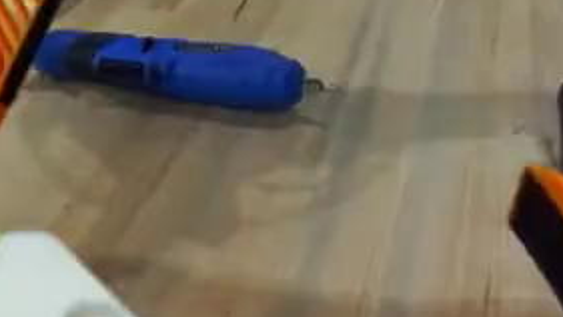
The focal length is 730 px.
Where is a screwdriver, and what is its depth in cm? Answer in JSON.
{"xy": [217, 75], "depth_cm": 51.5}
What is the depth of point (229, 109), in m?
0.54
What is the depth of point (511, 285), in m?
0.39
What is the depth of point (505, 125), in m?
0.53
